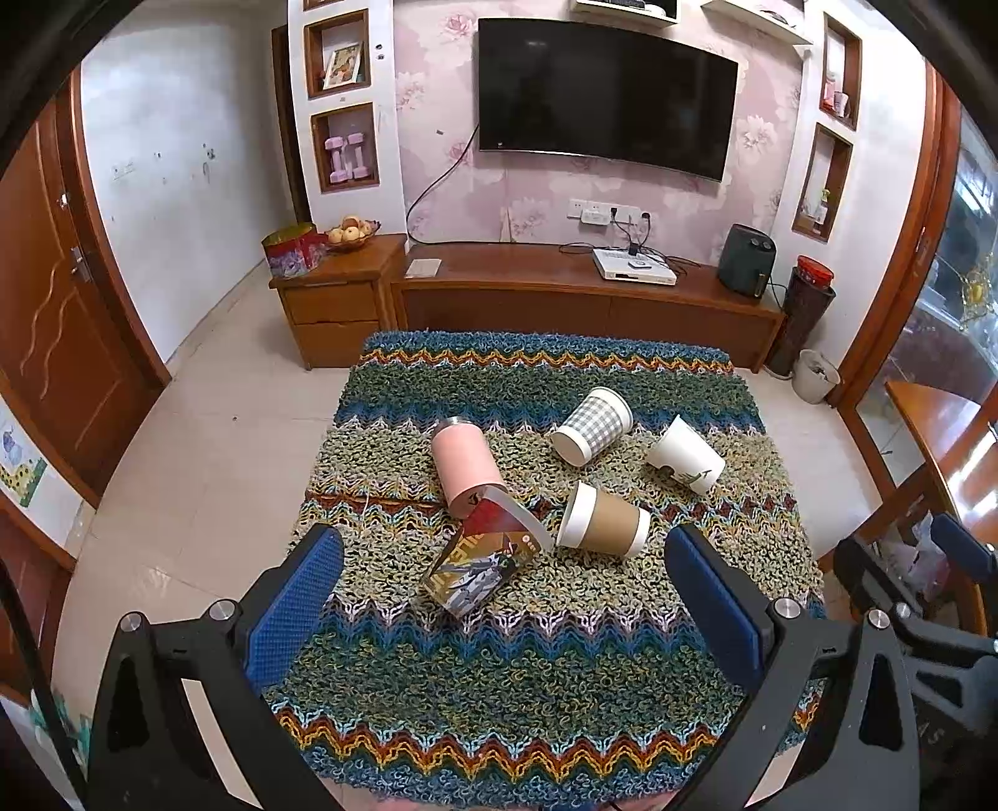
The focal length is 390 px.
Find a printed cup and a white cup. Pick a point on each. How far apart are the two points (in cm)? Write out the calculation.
Printed cup: pixel (600, 418), depth ≈ 44.2 cm
White cup: pixel (694, 463), depth ≈ 40.6 cm
Difference in the image plane ≈ 12.0 cm
Depth difference = 44.2 - 40.6 = 3.6 cm
Straight-line distance = √(difference in the image plane² + depth difference²) = √(12.0² + 3.6²) = 12.5 cm
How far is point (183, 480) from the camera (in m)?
1.150
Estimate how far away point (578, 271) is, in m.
1.466
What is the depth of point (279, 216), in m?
2.408
